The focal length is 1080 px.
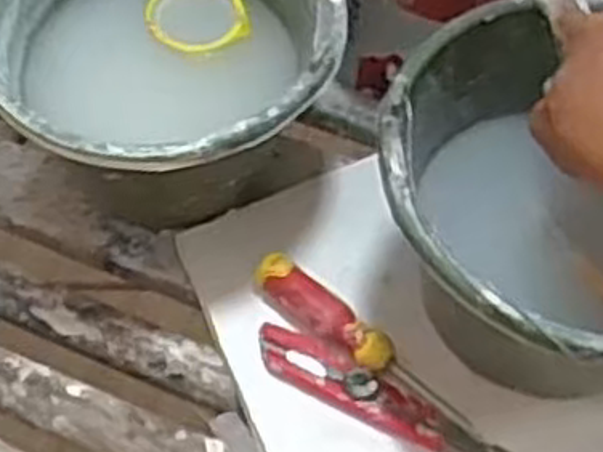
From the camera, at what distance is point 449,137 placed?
73.2 cm

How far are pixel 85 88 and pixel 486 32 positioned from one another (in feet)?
0.924

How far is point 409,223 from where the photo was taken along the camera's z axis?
0.616 meters

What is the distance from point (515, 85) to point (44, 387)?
1.232 feet

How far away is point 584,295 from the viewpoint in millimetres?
682

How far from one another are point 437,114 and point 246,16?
0.553 feet

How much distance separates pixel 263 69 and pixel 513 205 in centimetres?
21.3

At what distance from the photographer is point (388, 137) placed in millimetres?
643

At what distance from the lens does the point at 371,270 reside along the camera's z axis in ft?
2.592

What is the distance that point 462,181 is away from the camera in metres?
0.718

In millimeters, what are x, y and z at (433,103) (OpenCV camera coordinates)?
(84, -80, 709)

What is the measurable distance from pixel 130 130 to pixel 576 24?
0.317 meters

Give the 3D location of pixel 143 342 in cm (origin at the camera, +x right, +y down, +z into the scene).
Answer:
(-11.0, 8.0, 75.4)

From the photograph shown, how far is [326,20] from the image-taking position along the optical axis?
0.693 m

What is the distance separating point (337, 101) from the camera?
0.873 m

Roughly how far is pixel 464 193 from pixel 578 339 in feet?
0.525

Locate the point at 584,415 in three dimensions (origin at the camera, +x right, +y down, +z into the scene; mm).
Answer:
(182, 123, 754)

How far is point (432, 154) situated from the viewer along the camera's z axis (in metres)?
0.726
